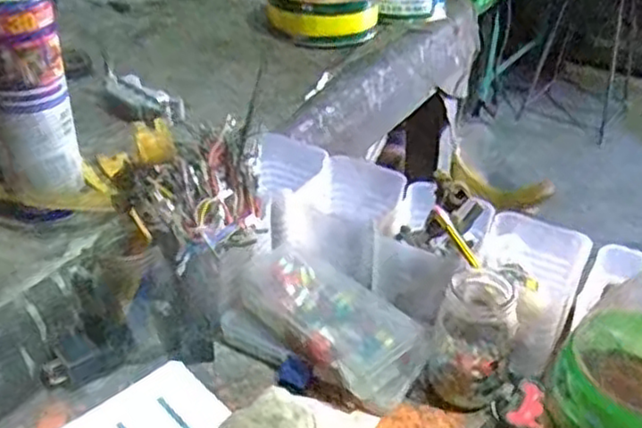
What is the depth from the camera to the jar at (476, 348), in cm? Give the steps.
Opposite edges: (487, 268), (454, 408)
Physical span across the line of sight ≈ 11.4 cm
Apparent span = √((487 − 454)² + (408 − 268)²) = 144 px
Focal length ≈ 710 px
Distance from the camera = focal length × physical span / apparent span = 710 × 11.4 / 144 = 56.2 cm
